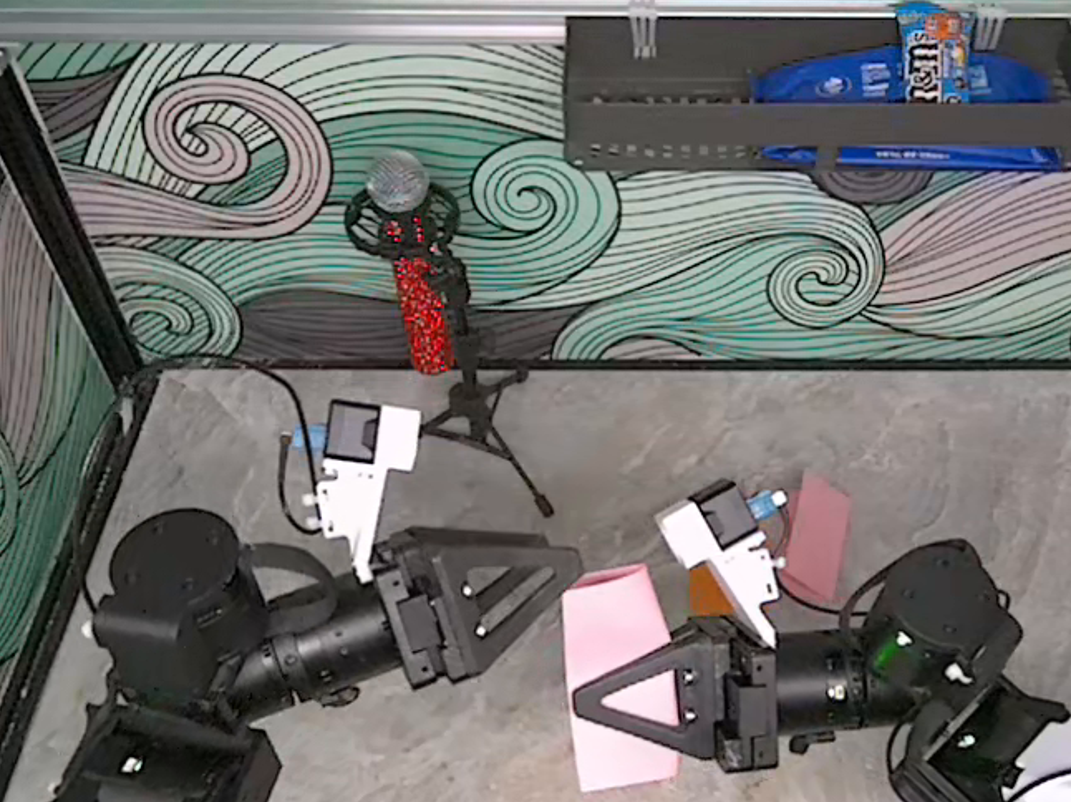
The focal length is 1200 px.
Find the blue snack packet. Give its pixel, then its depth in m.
(935, 63), 0.917 m
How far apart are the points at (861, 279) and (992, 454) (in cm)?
21.7
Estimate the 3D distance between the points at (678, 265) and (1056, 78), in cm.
38.9
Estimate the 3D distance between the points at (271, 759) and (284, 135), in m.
0.68
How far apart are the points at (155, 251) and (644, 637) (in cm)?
77.1
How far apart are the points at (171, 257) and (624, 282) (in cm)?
44.4
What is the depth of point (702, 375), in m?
1.24
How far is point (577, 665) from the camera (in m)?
0.65
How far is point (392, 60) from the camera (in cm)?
102.6
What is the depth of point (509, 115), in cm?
107.2
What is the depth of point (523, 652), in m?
0.60
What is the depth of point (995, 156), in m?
0.91
